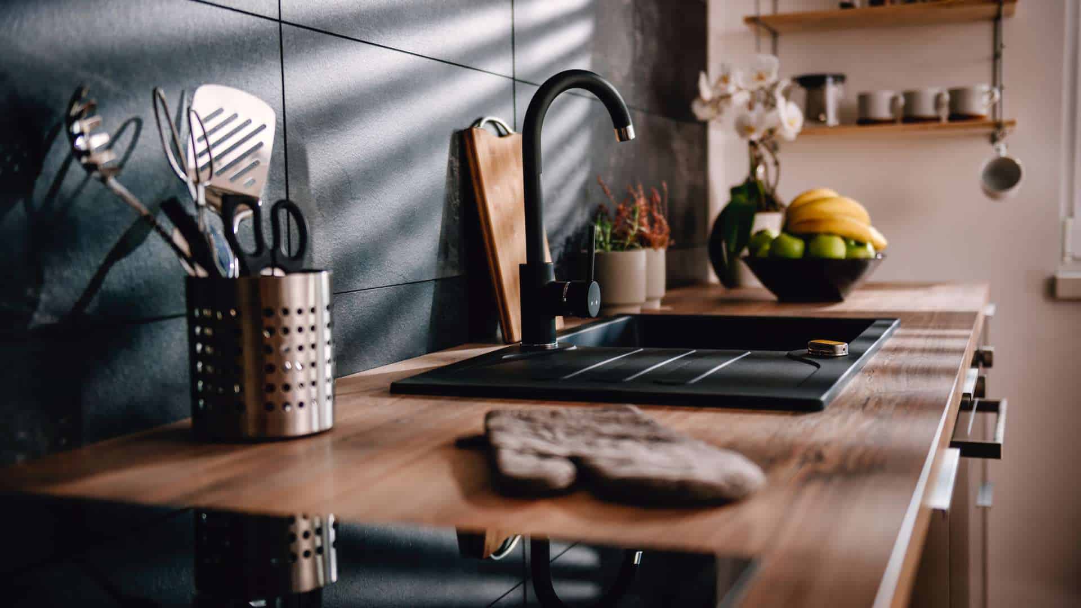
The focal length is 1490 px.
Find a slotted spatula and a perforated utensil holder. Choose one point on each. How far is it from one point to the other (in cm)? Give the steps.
Slotted spatula: at (232, 142), depth ≈ 170.6 cm
Perforated utensil holder: at (262, 355), depth ≈ 154.2 cm
Offset in the image plane ≈ 24.7 cm
Depth offset = 170.6 − 154.2 = 16.4 cm
Distance = √(offset in the image plane² + depth offset²) = √(24.7² + 16.4²) = 29.6 cm
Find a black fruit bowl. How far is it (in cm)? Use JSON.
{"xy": [812, 276], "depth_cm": 268.5}
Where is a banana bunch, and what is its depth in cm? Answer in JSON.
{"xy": [831, 218], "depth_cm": 274.2}
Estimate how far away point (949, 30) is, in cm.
355.2
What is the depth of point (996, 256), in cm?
354.4
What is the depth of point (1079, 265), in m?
3.489
